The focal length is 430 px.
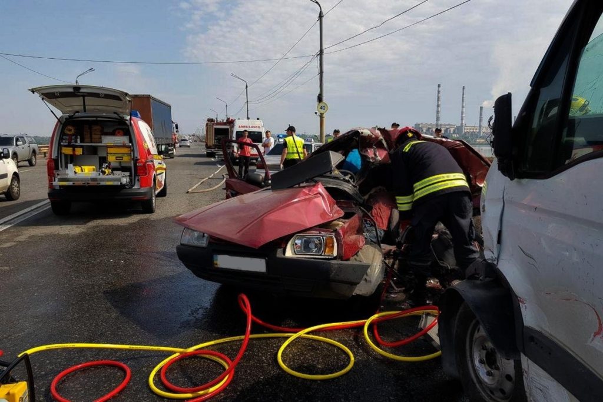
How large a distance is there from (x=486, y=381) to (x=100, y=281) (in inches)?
158

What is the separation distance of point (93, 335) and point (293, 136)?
8531 millimetres

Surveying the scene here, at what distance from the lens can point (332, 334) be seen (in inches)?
136

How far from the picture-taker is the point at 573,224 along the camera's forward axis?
1.54m

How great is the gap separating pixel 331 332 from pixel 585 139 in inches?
93.8

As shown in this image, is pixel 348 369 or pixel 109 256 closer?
pixel 348 369

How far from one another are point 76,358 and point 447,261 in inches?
133

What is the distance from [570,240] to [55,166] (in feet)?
28.1

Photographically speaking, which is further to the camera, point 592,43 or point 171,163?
point 171,163

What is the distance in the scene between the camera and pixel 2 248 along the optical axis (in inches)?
238

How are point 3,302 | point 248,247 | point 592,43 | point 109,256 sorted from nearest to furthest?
1. point 592,43
2. point 248,247
3. point 3,302
4. point 109,256

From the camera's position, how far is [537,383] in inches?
68.5

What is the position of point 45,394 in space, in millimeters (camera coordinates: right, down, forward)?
(-1549, 1166, 2598)

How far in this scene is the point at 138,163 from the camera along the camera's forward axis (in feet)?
26.8

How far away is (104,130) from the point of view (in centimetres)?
910

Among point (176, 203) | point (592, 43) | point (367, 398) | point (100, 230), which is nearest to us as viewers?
point (592, 43)

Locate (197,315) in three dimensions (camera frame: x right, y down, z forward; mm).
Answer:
(-914, 1009, 3781)

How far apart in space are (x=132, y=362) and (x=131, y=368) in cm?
9

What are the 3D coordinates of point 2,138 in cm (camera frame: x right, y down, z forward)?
(-1419, -296, 2039)

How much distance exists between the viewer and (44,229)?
727cm

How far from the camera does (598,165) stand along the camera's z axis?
1.44 m

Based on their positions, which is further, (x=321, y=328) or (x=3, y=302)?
(x=3, y=302)

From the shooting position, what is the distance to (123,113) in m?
8.99
